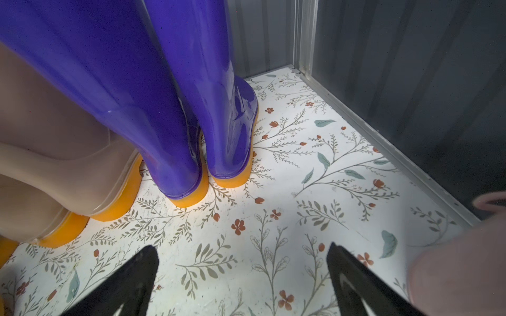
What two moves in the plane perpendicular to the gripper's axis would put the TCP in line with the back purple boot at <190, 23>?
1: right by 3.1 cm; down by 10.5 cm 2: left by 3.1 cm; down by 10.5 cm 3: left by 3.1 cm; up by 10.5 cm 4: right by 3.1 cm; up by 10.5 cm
3
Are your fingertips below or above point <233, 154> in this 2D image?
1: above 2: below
2
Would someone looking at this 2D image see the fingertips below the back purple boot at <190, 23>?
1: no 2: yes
2
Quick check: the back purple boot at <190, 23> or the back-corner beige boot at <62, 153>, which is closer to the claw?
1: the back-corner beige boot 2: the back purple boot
2
